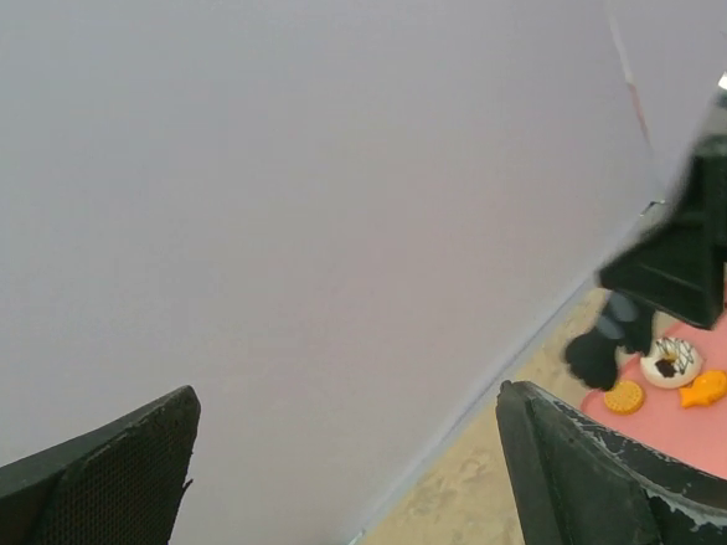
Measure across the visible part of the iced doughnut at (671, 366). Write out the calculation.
Actual span: about 6.8 cm
Opposite edges: (655, 385), (688, 342)
Span in the image = sqrt((688 - 655)^2 + (385 - 342)^2) = 54 px
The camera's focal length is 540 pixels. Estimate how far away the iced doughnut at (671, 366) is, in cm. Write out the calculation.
Distance = focal length * actual span / span in the image = 540 * 6.8 / 54 = 68.0 cm
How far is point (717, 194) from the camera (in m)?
0.244
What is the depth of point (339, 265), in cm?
65.2
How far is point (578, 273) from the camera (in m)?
0.866
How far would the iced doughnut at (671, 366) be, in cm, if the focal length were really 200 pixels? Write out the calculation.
Distance = focal length * actual span / span in the image = 200 * 6.8 / 54 = 25.2 cm
